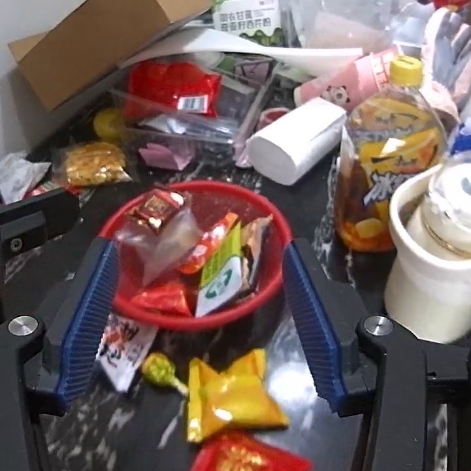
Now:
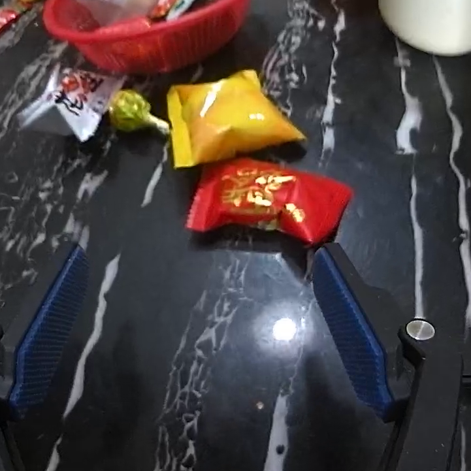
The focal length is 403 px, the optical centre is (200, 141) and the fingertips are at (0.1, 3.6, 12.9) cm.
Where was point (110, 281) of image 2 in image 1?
out of view
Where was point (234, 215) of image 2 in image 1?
out of view
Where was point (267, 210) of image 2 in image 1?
out of view
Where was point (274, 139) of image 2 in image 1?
[263, 425]
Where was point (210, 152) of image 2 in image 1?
[214, 431]
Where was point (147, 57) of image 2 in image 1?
[177, 326]
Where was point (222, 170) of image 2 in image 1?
[221, 441]
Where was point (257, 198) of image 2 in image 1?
out of view
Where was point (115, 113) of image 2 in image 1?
[146, 372]
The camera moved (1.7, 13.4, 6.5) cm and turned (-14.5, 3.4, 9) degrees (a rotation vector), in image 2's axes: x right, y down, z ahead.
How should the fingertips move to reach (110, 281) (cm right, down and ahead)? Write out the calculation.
In image 1: out of view, so can't triangulate
Estimated depth ~ 19.9 cm
Right of the camera ~ -4.8 cm
Down from the camera ~ 7.4 cm
Offset = (right, down, depth) - fingertips = (-4.8, 7.4, 19.9) - (0.1, 3.6, 12.9) = (-4.9, 3.8, 7.0) cm
Between the fingers? no
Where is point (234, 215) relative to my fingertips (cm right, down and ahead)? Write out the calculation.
In image 1: out of view, so can't triangulate
Estimated depth ~ 19.3 cm
Right of the camera = (x - centre x) * depth / focal length = (234 - 200) * 19.3 / 403 = 1.6 cm
Down from the camera = (y - centre y) * depth / focal length = (215 - 141) * 19.3 / 403 = 3.5 cm
Offset = (right, down, depth) - fingertips = (1.6, 3.5, 19.3) - (0.1, 3.6, 12.9) = (1.5, -0.1, 6.4) cm
Between the fingers? no
